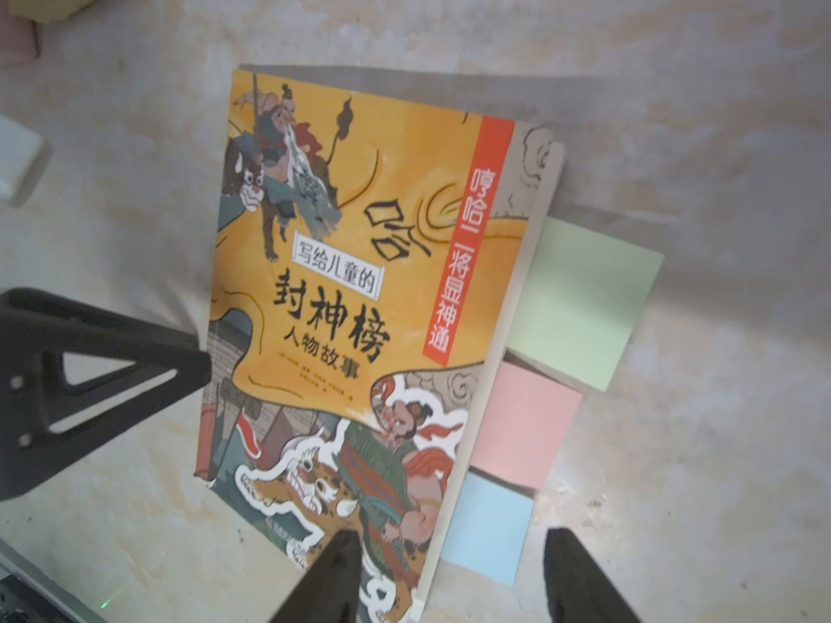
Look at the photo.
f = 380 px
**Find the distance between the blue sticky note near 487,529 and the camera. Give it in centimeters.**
roughly 18.9 centimeters

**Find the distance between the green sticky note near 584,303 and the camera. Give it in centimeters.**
roughly 15.6 centimeters

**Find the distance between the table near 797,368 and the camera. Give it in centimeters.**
roughly 13.6 centimeters

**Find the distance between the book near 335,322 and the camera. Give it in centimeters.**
roughly 19.1 centimeters

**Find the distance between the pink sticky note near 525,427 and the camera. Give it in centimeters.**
roughly 17.4 centimeters

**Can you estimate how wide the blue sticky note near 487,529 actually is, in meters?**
roughly 0.036 meters

